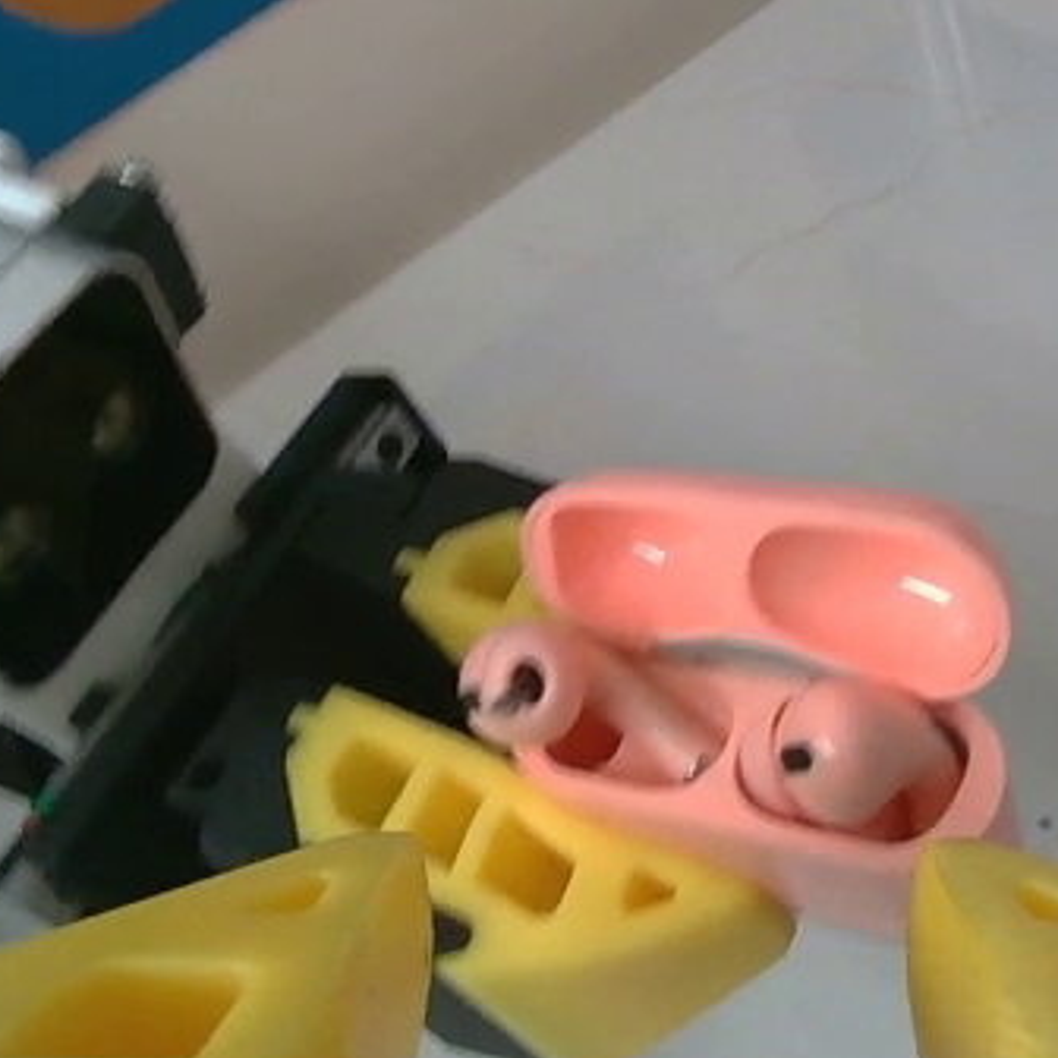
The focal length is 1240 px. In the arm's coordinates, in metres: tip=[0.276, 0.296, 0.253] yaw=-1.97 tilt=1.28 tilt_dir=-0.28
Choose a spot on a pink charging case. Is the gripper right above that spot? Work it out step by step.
Pink charging case: at (927, 804)
Spot straight below the gripper: below the picture
Offset right in the picture ≈ 0.015 m
Offset up in the picture ≈ 0.021 m
Picture right, in the arm's axes = (cos(yaw), sin(yaw)) = (cos(-1.97), sin(-1.97)) = (-0.389, -0.921)
Picture up, in the arm's axes = (-sin(yaw), cos(yaw)) = (0.921, -0.389)
Move = offset right · picture right + offset up · picture up = 0.015 · (-0.389, -0.921) + 0.021 · (0.921, -0.389) = (0.014, -0.022) m
Target = tip + move = (0.276, 0.296) + (0.014, -0.022) = (0.290, 0.274) m
Length of the move = √(0.014² + (-0.022)²) = 0.026 m
Lined up (within 0.02 m)? 0.026 ≥ 0.02, so no
